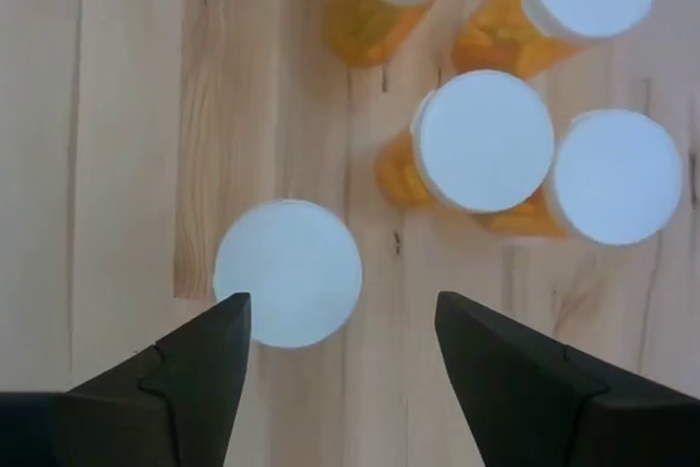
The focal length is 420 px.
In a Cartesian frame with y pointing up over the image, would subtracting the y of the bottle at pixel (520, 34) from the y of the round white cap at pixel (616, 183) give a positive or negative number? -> negative
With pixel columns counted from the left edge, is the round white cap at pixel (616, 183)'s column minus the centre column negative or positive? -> positive
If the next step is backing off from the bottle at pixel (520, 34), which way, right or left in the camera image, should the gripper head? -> left
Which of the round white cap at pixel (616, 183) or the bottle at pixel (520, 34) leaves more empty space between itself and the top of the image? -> the round white cap
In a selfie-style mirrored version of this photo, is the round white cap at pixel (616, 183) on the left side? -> yes
